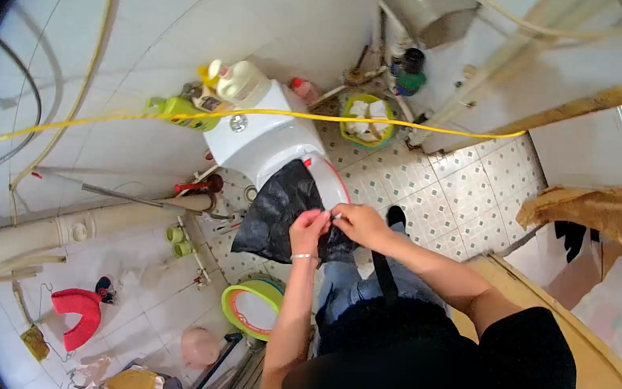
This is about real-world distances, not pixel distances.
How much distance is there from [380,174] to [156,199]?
1.229 meters

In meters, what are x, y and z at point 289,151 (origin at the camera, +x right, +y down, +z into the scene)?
(-0.091, -0.180, 1.017)

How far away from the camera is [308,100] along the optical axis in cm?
106.7

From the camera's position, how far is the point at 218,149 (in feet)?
2.770

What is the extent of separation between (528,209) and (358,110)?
4.097 ft

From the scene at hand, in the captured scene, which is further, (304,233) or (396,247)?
(304,233)

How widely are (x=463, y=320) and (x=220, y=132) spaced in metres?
0.899

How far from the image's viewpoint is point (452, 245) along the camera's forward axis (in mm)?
1230

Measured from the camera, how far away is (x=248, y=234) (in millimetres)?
633

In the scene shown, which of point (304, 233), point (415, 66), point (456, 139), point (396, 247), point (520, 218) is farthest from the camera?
point (520, 218)

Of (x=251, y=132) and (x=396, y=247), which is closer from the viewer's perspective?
(x=396, y=247)

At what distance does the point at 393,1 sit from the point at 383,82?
1.031 metres

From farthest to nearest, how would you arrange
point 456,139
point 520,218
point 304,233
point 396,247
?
1. point 520,218
2. point 456,139
3. point 304,233
4. point 396,247

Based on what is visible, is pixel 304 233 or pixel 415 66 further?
pixel 415 66

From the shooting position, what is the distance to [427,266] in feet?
1.197

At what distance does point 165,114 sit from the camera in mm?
624

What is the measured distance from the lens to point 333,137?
1.369 m

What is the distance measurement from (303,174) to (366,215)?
18.7cm

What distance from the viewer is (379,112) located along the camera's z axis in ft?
3.399

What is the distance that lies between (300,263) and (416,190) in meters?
1.027

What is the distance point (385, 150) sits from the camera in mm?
1297

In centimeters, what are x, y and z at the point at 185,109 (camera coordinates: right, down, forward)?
(-39.5, -26.4, 65.6)

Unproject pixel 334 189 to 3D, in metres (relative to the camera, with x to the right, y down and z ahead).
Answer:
(0.092, -0.019, 0.956)
